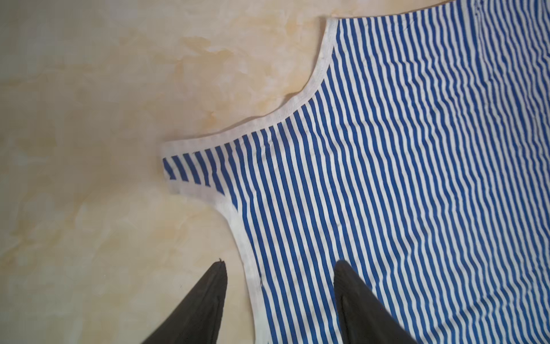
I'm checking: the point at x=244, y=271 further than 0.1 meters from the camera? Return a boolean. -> True
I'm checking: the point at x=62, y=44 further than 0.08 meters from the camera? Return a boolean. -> True
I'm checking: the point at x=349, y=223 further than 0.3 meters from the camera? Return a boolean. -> False
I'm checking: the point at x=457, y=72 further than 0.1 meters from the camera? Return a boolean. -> True
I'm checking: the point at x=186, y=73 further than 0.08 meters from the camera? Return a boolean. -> True
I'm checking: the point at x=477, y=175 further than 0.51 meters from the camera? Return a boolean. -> False
